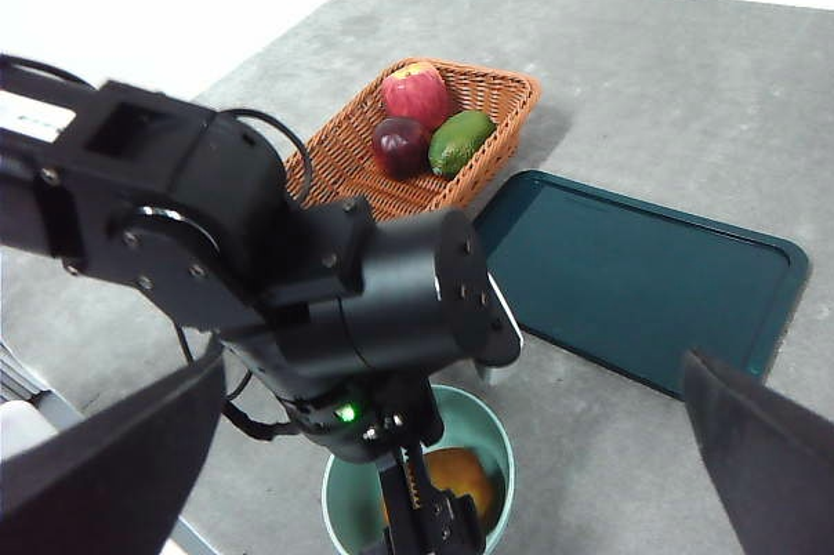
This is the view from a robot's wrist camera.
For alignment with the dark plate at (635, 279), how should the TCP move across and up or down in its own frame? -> right by 14.7 cm, down by 15.3 cm
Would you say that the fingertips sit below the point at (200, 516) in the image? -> no
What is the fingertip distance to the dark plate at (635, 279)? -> ~40.8 cm
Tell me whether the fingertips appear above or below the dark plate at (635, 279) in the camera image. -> below
